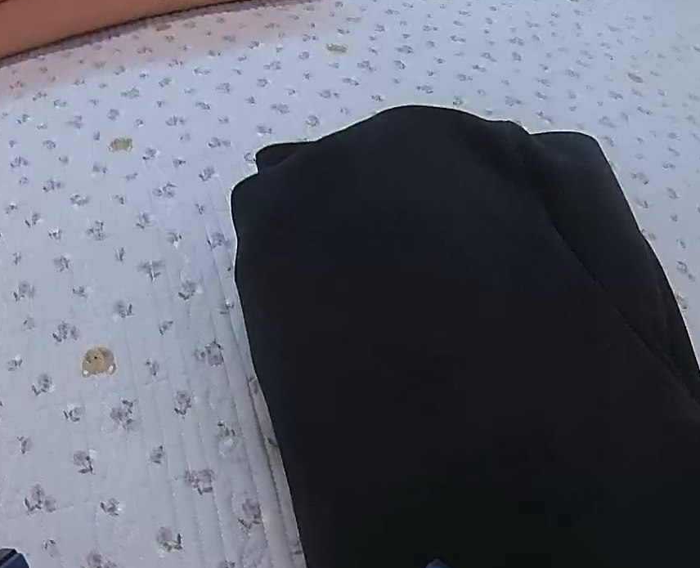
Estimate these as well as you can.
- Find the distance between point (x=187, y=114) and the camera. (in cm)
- 44.0 cm
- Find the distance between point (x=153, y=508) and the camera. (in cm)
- 25.0 cm
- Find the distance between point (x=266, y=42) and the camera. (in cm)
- 51.6 cm
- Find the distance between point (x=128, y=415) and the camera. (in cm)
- 27.9 cm
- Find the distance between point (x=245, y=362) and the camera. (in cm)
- 30.3 cm
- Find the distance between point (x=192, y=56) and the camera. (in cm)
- 49.9 cm
